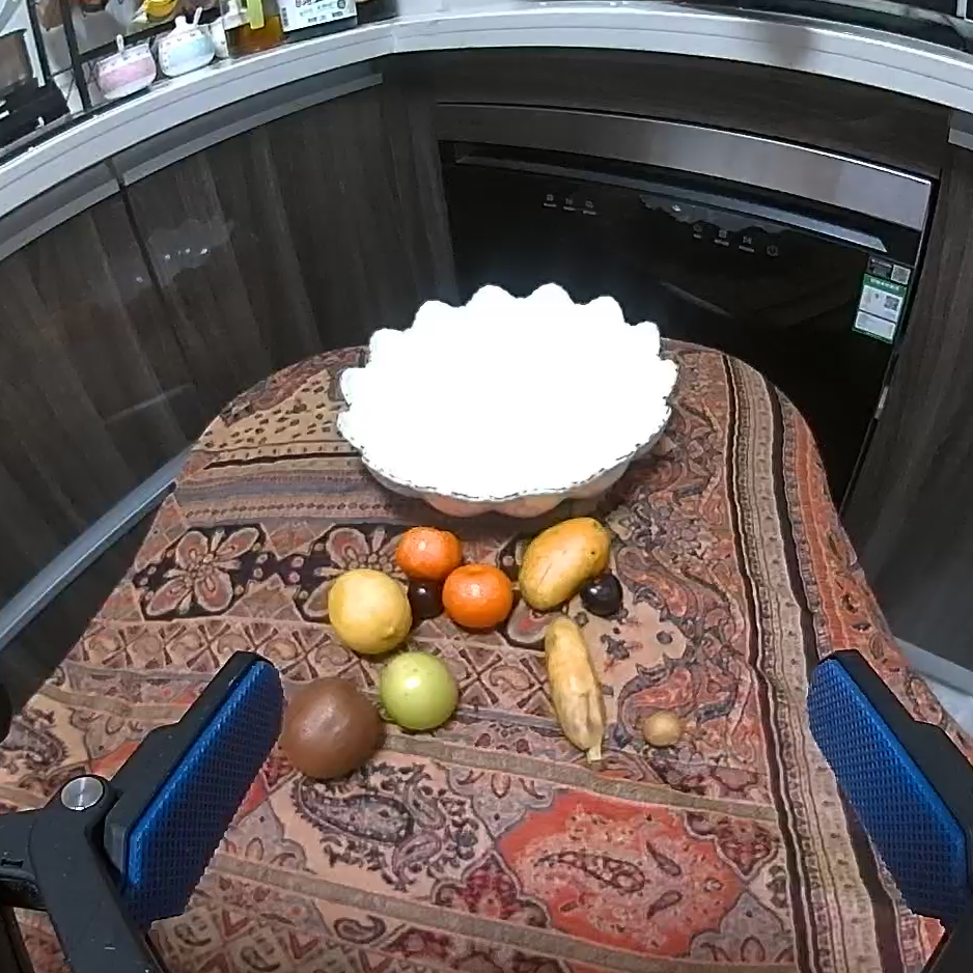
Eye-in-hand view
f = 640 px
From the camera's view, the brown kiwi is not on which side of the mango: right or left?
right

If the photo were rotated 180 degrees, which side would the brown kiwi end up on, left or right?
right

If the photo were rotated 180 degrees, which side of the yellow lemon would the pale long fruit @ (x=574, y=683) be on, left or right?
left

